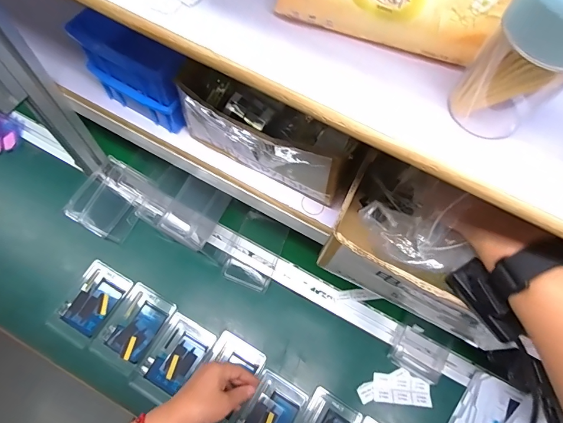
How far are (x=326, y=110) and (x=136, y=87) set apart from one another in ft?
1.052

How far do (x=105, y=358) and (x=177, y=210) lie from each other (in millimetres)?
270

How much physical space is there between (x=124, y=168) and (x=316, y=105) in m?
0.567

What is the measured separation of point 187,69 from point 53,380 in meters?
1.557

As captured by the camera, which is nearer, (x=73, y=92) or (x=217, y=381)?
(x=217, y=381)

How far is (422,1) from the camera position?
21.6 centimetres

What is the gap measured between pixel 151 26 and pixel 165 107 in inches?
9.18

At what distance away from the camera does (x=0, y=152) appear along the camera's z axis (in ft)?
2.434

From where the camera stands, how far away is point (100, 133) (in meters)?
0.655

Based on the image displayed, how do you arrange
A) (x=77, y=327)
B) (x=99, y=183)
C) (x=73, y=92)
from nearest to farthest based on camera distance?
(x=73, y=92)
(x=77, y=327)
(x=99, y=183)

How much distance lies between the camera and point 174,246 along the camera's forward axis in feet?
2.272

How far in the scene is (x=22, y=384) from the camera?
4.790ft

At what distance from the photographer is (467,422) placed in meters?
0.607

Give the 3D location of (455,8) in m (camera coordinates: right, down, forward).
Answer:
(0.100, -0.116, 0.215)

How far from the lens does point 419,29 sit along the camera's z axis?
232 millimetres

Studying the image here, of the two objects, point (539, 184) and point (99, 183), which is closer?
point (539, 184)

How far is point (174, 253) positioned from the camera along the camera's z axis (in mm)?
686

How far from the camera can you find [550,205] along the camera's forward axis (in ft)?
1.673

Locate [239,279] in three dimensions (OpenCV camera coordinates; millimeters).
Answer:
(-75, 122, 670)

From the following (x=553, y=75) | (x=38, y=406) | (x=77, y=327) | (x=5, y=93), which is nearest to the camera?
(x=553, y=75)

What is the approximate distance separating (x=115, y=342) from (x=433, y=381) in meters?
0.528

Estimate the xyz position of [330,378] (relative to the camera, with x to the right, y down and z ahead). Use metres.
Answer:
(0.082, 0.279, 0.626)

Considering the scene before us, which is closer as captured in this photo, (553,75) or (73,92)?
(553,75)
